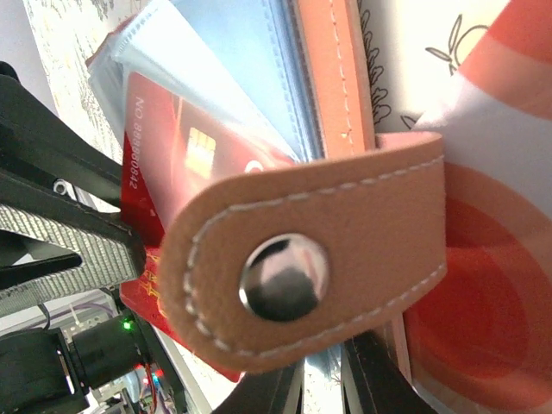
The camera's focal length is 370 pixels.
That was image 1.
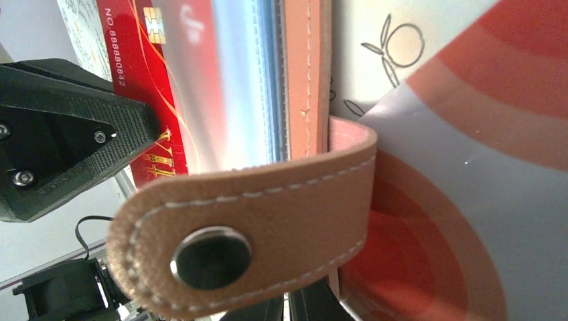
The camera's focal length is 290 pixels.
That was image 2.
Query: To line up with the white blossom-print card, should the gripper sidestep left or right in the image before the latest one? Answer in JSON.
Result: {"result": "right"}
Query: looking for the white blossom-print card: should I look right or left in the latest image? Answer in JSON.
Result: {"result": "right"}
